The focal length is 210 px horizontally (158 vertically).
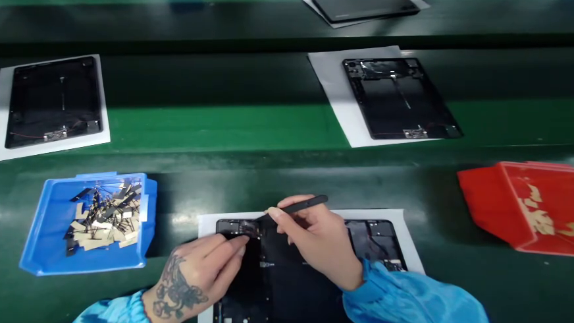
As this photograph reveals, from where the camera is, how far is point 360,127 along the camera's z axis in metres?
0.416

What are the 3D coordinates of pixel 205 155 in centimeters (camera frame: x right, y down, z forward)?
(-13.2, -1.1, 32.2)

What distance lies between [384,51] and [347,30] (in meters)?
0.424

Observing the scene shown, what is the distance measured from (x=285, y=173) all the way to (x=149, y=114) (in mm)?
281

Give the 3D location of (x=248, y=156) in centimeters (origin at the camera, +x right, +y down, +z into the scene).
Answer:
(-6.3, -1.1, 33.9)

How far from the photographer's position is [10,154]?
0.240 m

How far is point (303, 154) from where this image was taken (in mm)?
364

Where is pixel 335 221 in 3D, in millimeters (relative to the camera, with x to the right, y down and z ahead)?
(48, 84, 268)

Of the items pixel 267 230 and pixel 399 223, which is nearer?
pixel 267 230

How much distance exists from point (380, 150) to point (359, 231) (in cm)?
17.3

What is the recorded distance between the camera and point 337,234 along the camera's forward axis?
0.265 metres

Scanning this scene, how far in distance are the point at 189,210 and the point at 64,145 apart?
0.864 ft

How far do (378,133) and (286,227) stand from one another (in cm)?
27.3

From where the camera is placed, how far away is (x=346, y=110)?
42.0 cm

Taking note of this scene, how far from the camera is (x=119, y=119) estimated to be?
0.307 metres

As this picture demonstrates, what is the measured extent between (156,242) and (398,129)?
0.462 m

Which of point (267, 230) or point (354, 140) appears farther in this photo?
point (354, 140)

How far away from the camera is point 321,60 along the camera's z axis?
43.8 centimetres

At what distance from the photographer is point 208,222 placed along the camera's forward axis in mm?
293

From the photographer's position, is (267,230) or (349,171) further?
(349,171)

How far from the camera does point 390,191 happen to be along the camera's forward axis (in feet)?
1.261
